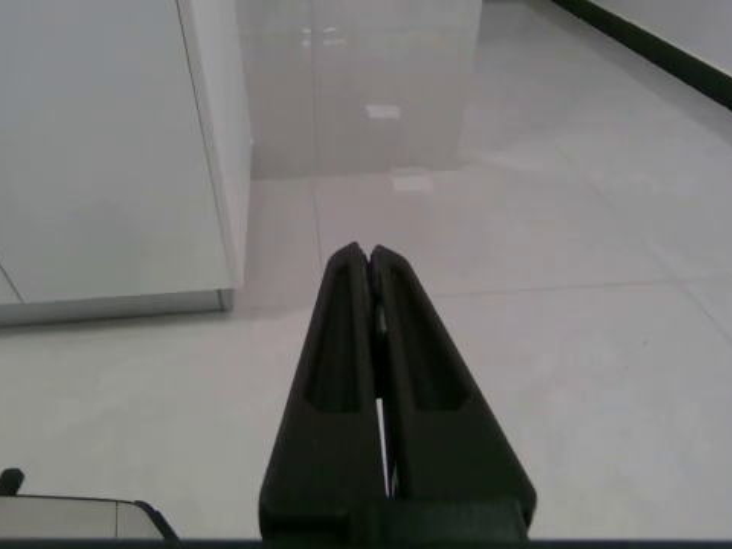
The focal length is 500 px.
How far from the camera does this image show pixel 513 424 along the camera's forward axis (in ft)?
2.663

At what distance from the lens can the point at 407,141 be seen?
141.8 cm

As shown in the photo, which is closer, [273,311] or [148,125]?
[148,125]

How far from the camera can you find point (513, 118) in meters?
1.499

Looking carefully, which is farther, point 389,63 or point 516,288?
point 389,63

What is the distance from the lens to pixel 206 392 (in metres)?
0.840

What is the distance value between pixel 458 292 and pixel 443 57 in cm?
63.8

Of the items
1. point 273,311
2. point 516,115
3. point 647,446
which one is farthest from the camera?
point 516,115

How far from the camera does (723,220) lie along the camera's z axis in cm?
120.2

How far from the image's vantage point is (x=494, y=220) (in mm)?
1187

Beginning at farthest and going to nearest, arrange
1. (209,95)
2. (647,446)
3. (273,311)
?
(273,311), (647,446), (209,95)

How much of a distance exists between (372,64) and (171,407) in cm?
93.9

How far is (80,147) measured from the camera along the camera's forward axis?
0.672 meters

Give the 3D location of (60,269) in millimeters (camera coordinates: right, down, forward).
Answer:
(-520, -9, 812)

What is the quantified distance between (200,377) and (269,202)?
50.8 cm

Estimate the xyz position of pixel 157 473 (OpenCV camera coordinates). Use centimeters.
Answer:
(-31.8, 30.5, 74.0)

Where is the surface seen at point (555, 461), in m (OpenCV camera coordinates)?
(0.287, 0.285, 0.773)

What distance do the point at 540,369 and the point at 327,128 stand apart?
0.836m

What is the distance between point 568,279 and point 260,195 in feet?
2.418

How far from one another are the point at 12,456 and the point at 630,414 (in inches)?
39.20

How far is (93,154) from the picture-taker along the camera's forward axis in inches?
26.84

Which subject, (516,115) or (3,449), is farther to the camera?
(516,115)

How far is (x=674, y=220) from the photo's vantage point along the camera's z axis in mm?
1200
